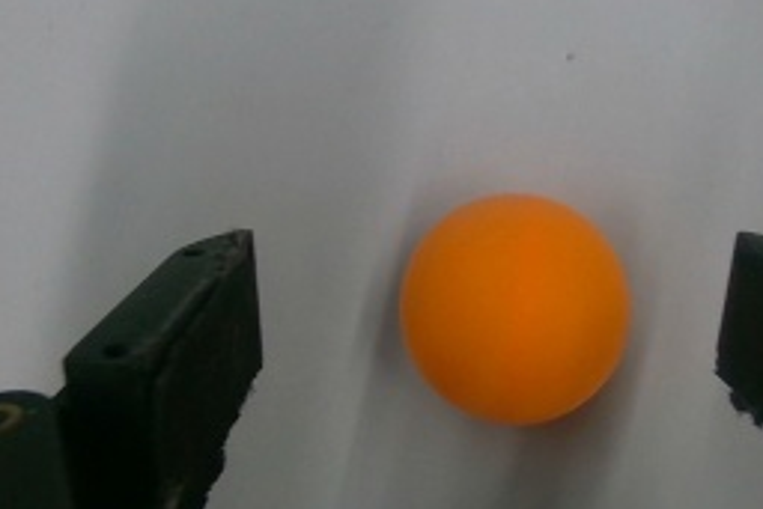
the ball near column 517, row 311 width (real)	4.1 centimetres
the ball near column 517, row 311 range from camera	10.8 centimetres
